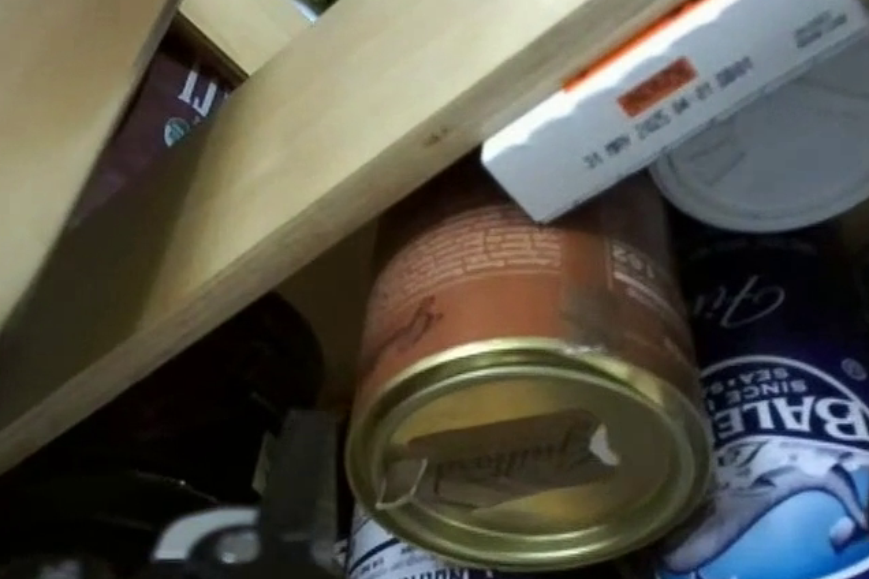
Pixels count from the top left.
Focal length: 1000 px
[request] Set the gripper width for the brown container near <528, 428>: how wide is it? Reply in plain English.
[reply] Looks like 7.0 cm.
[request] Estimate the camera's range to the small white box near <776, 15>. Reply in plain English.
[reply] 17.5 cm, roughly.
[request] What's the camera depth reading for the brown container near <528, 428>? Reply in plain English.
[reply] The camera is 20.5 cm from the brown container near <528, 428>.
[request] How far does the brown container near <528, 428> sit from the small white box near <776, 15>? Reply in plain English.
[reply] Close to 9.0 cm.
